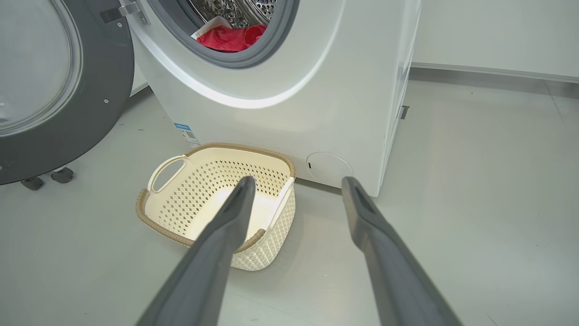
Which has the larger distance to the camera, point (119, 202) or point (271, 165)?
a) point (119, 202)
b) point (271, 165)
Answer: a
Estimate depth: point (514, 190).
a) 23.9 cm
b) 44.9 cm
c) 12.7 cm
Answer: b
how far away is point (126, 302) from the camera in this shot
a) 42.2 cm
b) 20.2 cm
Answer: a
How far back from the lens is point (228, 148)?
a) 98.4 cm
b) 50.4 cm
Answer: b
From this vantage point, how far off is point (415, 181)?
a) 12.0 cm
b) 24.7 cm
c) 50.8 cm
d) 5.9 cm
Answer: c
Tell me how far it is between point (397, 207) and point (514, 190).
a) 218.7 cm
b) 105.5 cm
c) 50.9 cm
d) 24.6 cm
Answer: d
